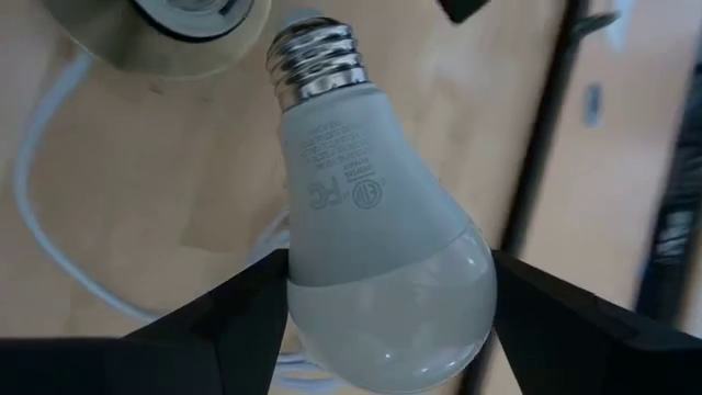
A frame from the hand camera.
> What is the separation between the fingertips and the bulb? Tell me briefly.
Straight-line range from the fingertips to the bulb: 27 mm.
